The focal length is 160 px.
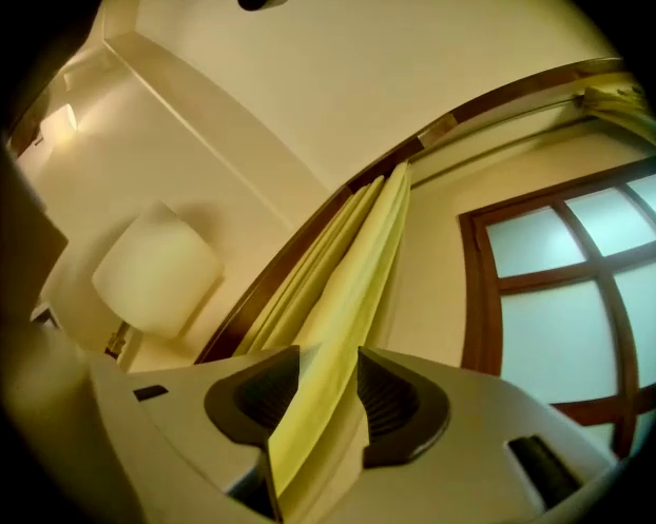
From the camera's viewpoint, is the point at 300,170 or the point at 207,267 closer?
the point at 207,267

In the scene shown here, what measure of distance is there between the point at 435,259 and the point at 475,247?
0.13 metres

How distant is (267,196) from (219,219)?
364 millimetres

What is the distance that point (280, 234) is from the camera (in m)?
1.04

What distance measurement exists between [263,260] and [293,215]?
1.344ft

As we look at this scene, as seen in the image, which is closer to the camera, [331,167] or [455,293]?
[455,293]

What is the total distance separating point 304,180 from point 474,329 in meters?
1.38

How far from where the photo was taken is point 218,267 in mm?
587

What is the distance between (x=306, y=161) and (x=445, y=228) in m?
1.25

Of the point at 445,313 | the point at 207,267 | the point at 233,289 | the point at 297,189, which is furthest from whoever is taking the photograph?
the point at 297,189

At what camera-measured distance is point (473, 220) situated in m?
0.44

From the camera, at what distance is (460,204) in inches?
21.36

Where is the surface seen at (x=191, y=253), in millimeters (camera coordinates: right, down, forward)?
(-483, -31, 466)

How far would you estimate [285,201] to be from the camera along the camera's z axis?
1.10 m

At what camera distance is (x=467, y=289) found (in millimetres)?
322

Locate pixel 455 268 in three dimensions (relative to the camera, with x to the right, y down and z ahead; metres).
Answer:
(0.369, 0.018, 0.389)

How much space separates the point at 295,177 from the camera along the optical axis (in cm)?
119.0

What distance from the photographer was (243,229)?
34.91 inches

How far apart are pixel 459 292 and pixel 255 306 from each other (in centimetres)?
51.9

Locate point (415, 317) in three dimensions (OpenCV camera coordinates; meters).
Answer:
(0.230, 0.148, 0.377)

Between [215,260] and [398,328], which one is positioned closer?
[398,328]

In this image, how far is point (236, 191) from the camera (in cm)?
88.8

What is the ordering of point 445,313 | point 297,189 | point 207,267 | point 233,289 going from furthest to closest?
1. point 297,189
2. point 233,289
3. point 207,267
4. point 445,313
